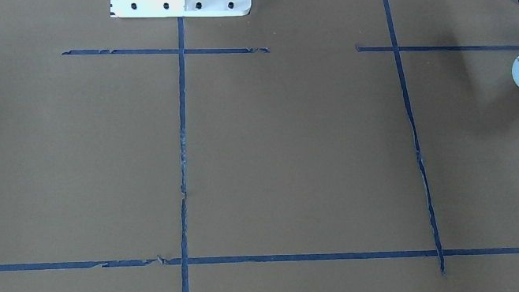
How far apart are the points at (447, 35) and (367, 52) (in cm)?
16.5
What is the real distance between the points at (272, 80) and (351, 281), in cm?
38.3
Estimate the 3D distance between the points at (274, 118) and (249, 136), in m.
0.06
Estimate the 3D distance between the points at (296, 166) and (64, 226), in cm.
39.0
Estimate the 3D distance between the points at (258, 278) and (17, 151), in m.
0.44
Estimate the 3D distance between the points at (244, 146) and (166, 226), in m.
0.19
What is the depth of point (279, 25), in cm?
102.8
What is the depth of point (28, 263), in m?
0.82
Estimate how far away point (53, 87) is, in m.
0.95
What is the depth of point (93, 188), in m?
0.88
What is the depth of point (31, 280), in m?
0.81
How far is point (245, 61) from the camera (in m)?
0.99
